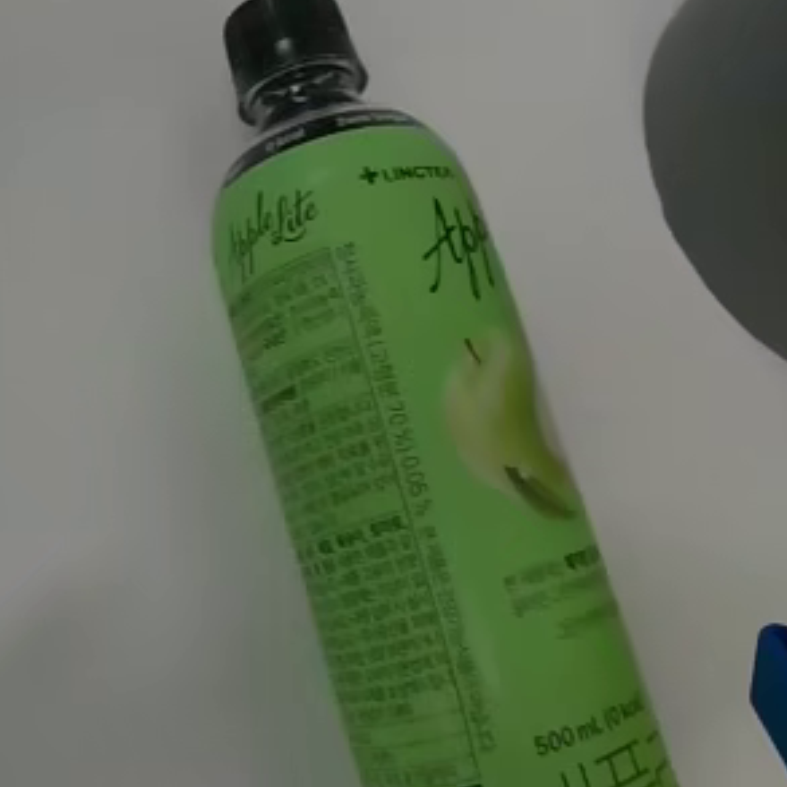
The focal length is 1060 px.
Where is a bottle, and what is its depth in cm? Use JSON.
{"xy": [490, 691], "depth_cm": 19.7}
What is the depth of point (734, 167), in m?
0.289
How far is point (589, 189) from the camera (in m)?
0.319
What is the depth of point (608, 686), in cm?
20.4
